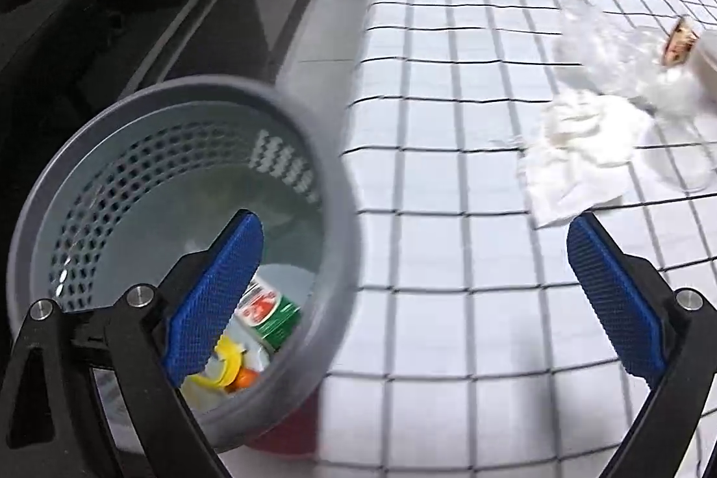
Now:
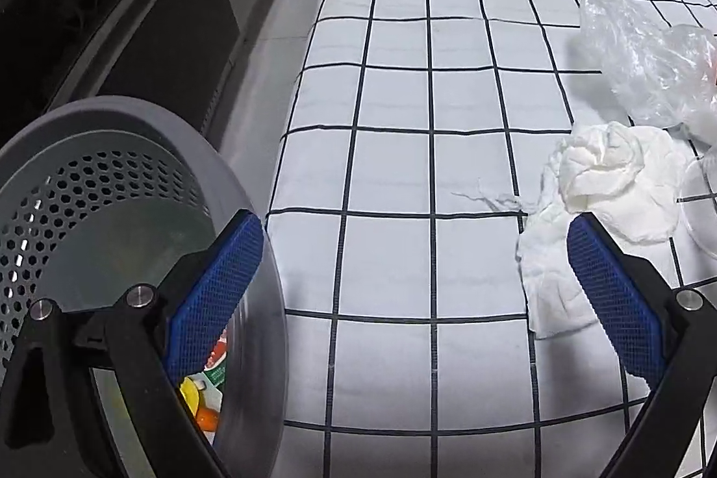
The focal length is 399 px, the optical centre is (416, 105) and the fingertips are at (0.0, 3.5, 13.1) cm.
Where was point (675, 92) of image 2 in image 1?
[632, 73]
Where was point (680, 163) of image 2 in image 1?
[637, 120]
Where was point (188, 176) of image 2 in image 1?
[277, 129]
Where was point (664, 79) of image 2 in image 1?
[623, 63]
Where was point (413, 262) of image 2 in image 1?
[448, 179]
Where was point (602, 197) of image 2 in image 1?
[576, 135]
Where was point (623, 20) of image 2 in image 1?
[593, 24]
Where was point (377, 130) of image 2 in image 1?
[418, 99]
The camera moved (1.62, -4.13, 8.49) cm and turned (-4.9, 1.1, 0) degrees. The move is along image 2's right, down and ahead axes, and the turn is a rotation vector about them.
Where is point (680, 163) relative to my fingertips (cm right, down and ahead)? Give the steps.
Same point in image 1: (637, 120)
Lens distortion: too large to triangulate
Depth by eye ≈ 16.9 cm
Right of the camera ≈ 13.4 cm
Down from the camera ≈ 3.0 cm
Offset = (right, down, depth) - fingertips = (13.4, 3.0, 16.9) - (0.0, 3.5, 13.1) = (13.4, -0.5, 3.8) cm
If I closed now, would that point be between the fingertips? no
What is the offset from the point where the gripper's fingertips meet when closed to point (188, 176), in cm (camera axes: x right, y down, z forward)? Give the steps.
Same point in image 1: (277, 129)
Lens distortion: too large to triangulate
Depth by eye ≈ 19.3 cm
Right of the camera ≈ -12.7 cm
Down from the camera ≈ 4.0 cm
Offset = (right, down, depth) - fingertips = (-12.7, 4.0, 19.3) - (0.0, 3.5, 13.1) = (-12.7, 0.5, 6.2) cm
If I closed now, would that point be between the fingertips? no
